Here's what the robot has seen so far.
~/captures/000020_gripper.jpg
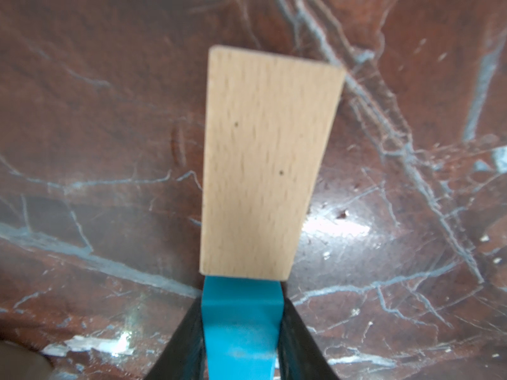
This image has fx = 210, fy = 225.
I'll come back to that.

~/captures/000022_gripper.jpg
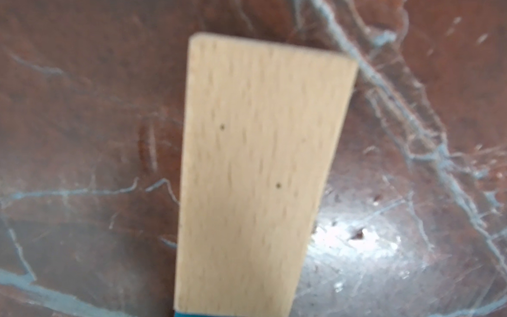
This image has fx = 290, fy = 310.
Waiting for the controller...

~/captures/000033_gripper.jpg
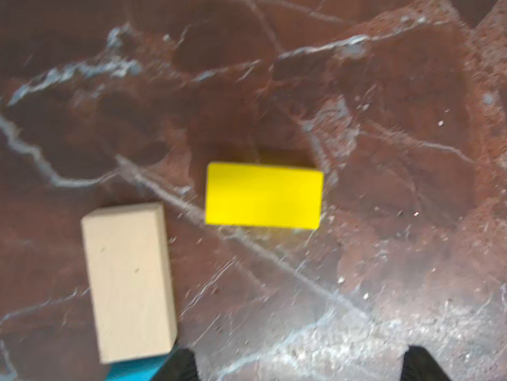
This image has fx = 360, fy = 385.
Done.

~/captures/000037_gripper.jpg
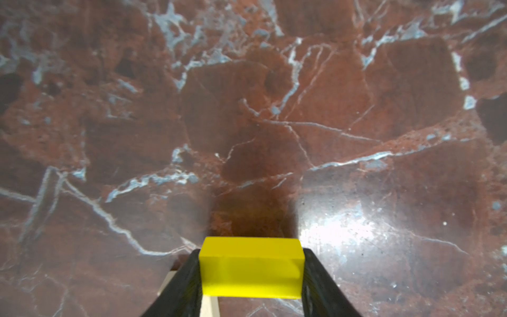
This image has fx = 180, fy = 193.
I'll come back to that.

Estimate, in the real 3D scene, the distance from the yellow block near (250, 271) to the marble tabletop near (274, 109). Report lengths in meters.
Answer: 0.074m
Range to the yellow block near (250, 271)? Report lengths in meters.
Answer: 0.084m
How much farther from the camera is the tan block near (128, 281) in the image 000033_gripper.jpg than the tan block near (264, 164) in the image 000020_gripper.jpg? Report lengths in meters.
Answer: 0.110m
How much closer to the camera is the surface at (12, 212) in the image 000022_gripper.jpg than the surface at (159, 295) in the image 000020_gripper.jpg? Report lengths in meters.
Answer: 0.021m
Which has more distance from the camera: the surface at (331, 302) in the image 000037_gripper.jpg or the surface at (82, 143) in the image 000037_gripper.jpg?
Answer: The surface at (82, 143) in the image 000037_gripper.jpg
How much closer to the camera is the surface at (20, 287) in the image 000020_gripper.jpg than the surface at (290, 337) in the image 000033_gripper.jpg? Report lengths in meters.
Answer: 0.099m
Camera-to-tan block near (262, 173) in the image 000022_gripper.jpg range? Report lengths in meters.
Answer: 0.057m
